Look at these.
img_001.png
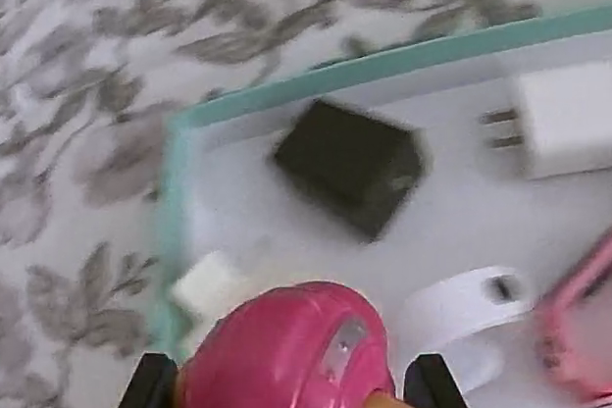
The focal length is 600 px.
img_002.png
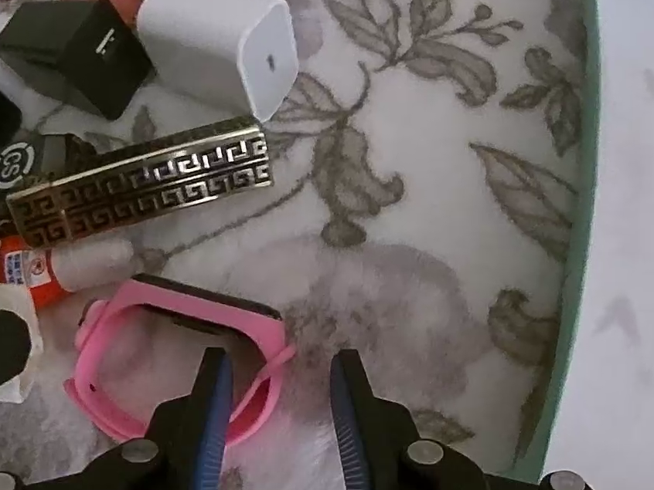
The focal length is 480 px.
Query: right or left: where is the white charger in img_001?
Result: Right
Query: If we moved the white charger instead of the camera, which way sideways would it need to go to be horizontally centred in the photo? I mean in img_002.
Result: Right
